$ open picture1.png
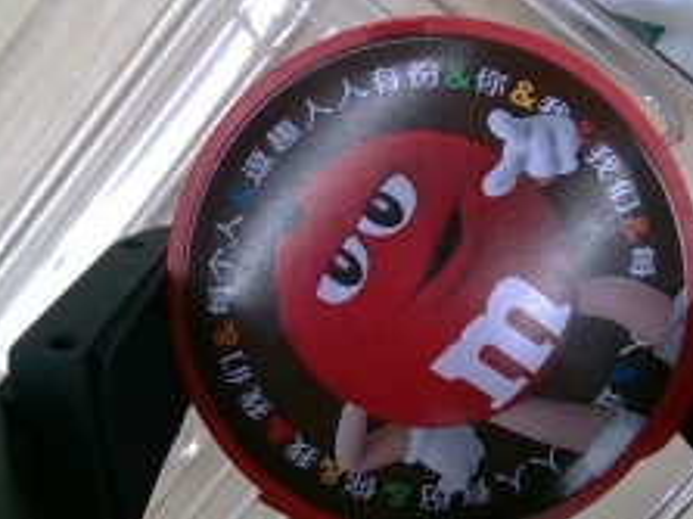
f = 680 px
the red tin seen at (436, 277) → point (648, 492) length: 14.2 cm
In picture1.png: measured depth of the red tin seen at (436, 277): 7.2 cm
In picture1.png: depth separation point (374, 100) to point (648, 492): 10.5 cm
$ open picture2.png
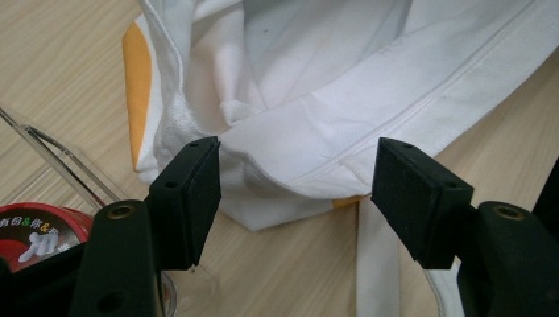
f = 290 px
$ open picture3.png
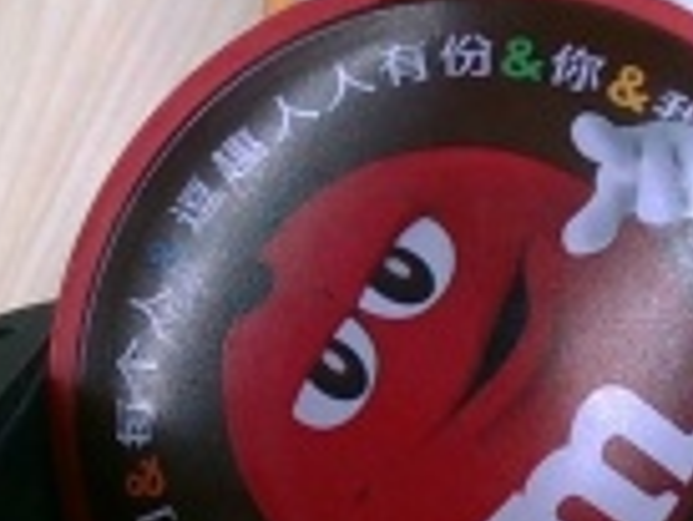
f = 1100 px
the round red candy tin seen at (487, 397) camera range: 7.2 cm
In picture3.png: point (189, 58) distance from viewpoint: 29.5 cm
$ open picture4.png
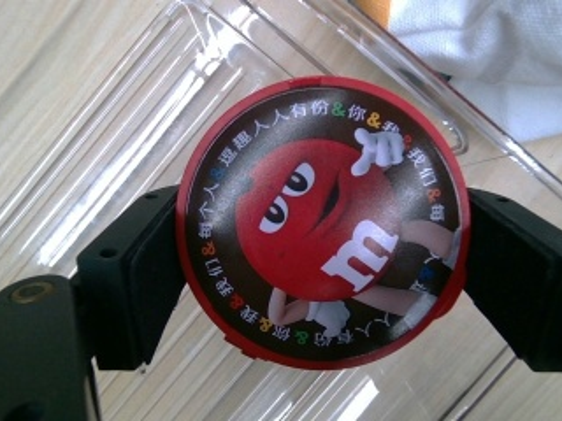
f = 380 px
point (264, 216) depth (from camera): 7.3 cm
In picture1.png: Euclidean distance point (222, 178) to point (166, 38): 13.4 cm
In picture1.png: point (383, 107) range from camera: 7.3 cm
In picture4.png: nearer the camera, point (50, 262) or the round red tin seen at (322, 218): the round red tin seen at (322, 218)
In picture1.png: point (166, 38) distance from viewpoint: 19.3 cm
